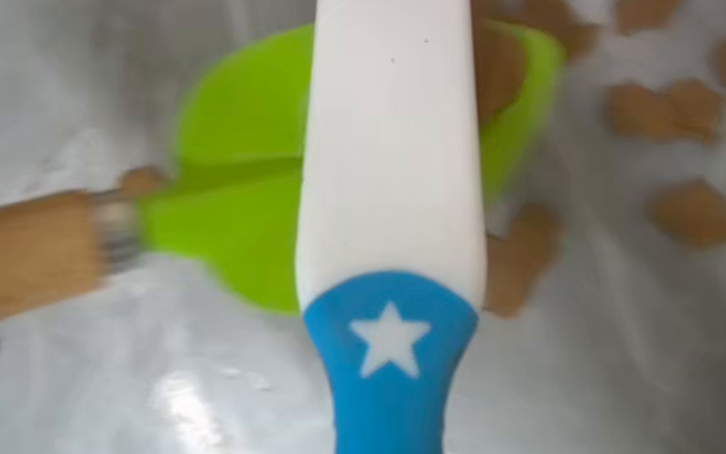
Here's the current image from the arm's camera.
(1) Estimate the real-world distance between pixel <157, 375> and pixel <415, 277>.
A: 29.0 centimetres B: 56.7 centimetres C: 7.6 centimetres D: 14.8 centimetres
Solution: D
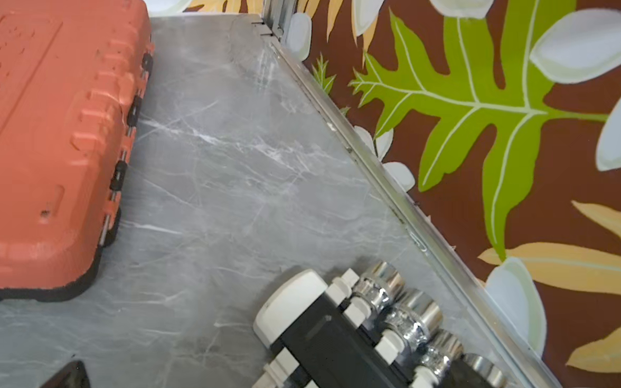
(2) Estimate the real-world distance between pixel <122, 360> and pixel <347, 100>.
A: 36.3 centimetres B: 12.3 centimetres C: 21.1 centimetres D: 7.2 centimetres
Solution: A
